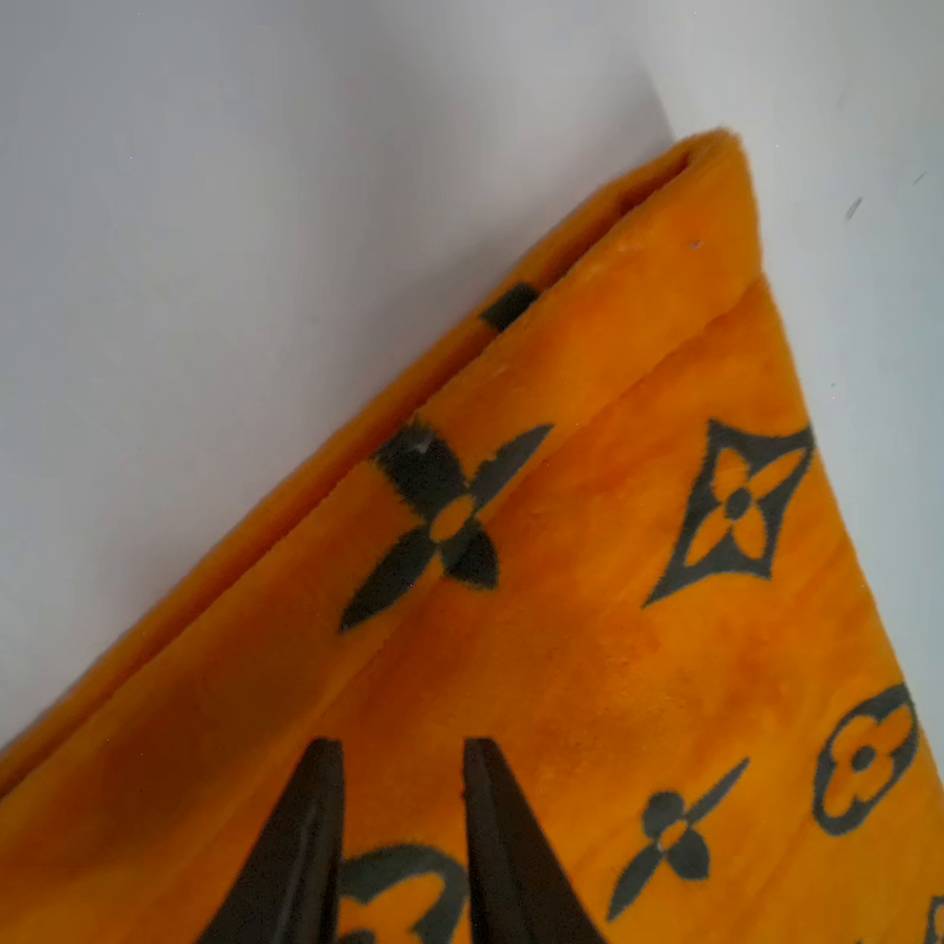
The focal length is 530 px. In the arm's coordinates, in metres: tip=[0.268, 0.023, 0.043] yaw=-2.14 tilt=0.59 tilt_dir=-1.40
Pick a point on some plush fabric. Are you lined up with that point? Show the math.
Plush fabric: pixel (605, 655)
Going straight down, the gripper lands at: (364, 698)
Gap right in the picture ≈ 0.065 m
Gap up in the picture ≈ -0.001 m
Picture right, in the arm's axes = (cos(yaw), sin(yaw)) = (cos(-2.14), sin(-2.14)) = (-0.539, -0.842)
Picture up, in the arm's axes = (-sin(yaw), cos(yaw)) = (0.842, -0.539)
Move = gap right × picture right + gap up × picture up = 0.065 × (-0.539, -0.842) + (-0.001) × (0.842, -0.539) = (-0.036, -0.054) m
Target = tip + move = (0.268, 0.023) + (-0.036, -0.054) = (0.232, -0.031) m
Length of the move = √((-0.036)² + (-0.054)²) = 0.065 m
Lined up (within 0.02 m)? 0.065 ≥ 0.02, so no
